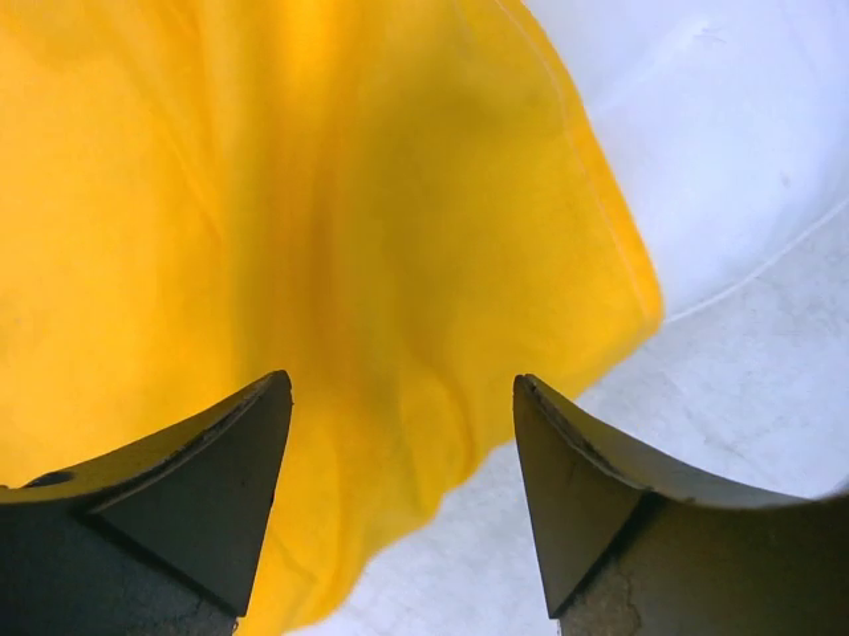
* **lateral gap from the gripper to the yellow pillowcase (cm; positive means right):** -2.2
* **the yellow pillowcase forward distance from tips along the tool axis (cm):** 9.0
